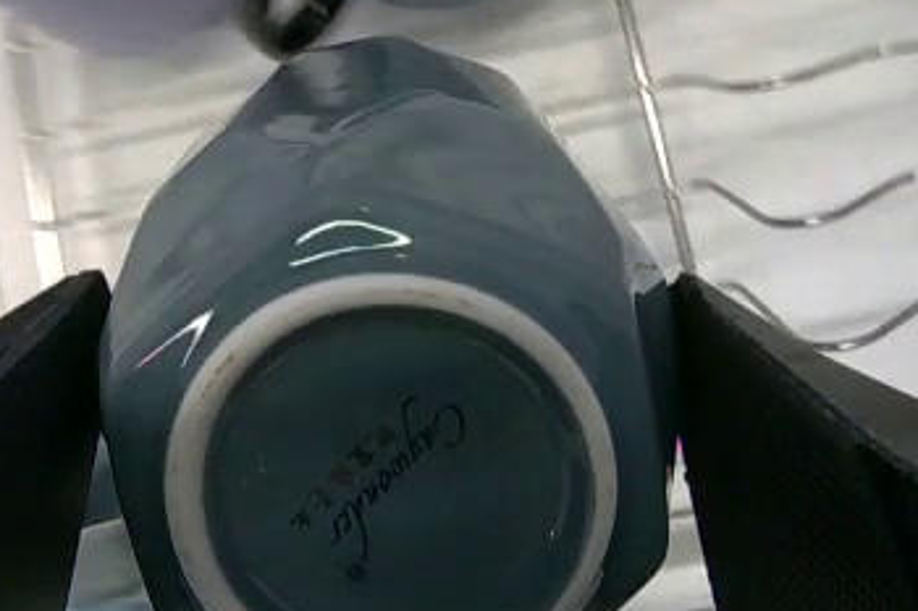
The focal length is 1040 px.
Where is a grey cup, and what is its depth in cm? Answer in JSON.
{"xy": [392, 357], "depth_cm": 10.5}
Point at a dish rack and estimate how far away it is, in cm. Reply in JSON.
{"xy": [796, 51], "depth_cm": 32.1}
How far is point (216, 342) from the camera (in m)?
0.105
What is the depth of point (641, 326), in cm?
11.6
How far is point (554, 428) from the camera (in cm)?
10.5
